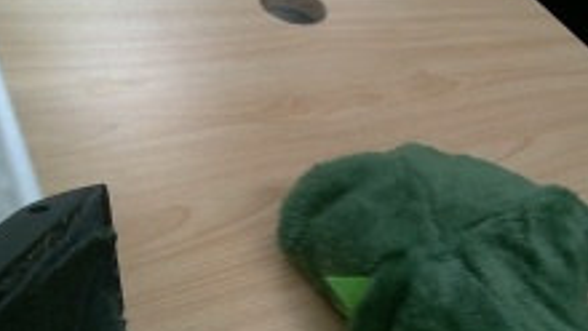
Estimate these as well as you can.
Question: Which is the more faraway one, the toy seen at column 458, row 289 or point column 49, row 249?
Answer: The toy seen at column 458, row 289 is the farther one.

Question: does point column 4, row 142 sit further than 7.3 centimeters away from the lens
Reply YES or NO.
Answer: YES

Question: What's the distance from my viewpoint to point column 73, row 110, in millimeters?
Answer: About 311 millimeters.

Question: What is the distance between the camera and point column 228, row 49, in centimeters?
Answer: Close to 37.9 centimeters.

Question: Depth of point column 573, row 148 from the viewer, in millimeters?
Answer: Roughly 391 millimeters from the viewpoint.

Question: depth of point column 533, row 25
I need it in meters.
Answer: About 0.512 meters.

